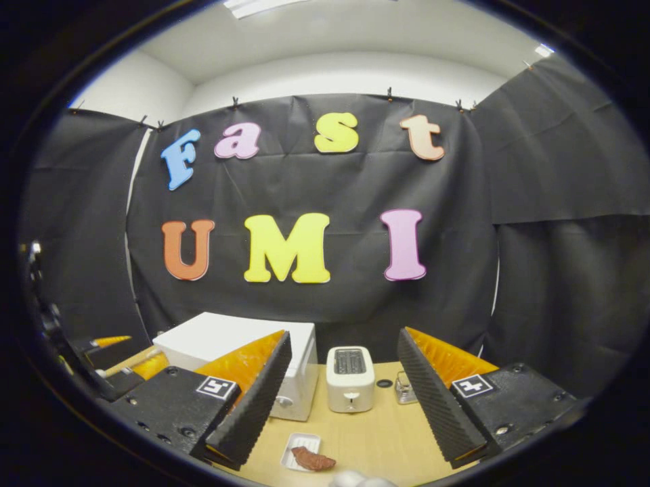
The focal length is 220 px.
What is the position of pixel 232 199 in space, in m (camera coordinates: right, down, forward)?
(-0.411, -0.223, 0.880)

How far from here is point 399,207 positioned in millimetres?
832

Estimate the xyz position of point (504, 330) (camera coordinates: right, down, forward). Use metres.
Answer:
(0.735, 0.406, 0.590)

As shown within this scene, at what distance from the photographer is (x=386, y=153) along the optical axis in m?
0.84

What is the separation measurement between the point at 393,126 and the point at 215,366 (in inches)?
43.19

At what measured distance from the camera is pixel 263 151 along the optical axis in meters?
0.90

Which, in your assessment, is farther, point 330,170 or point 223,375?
point 330,170

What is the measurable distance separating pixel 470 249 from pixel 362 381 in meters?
0.72

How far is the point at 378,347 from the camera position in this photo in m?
0.81

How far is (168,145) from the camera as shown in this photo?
0.90 meters

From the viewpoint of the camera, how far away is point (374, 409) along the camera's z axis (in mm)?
422

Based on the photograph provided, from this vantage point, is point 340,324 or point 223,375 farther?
point 340,324

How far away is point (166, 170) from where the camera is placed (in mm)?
897

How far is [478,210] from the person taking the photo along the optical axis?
29.87 inches

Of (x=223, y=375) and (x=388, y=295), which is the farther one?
(x=388, y=295)

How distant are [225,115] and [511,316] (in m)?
1.72

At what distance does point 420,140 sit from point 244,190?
841 mm
